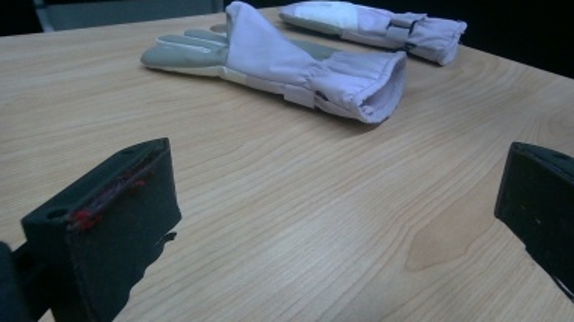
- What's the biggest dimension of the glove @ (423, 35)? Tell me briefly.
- It comes to about 23.3 cm.
